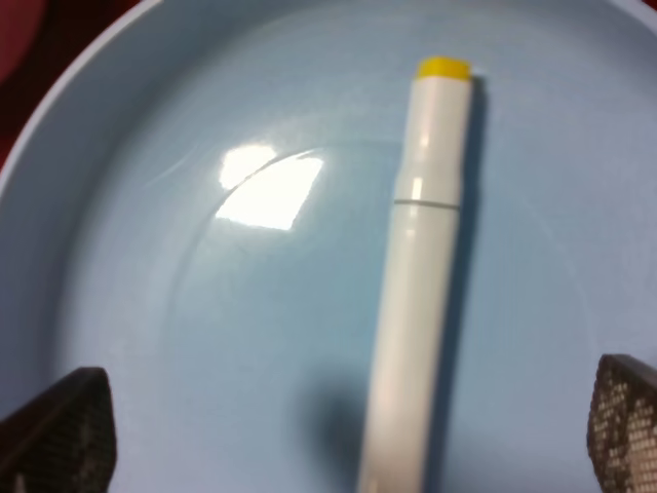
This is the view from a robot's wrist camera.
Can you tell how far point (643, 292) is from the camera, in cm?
15.5 cm
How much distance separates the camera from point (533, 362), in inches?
6.4 in
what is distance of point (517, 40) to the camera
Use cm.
15.9 cm
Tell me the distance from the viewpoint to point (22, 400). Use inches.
7.1 in
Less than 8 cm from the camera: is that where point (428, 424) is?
No
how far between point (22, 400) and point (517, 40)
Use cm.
16.7 cm
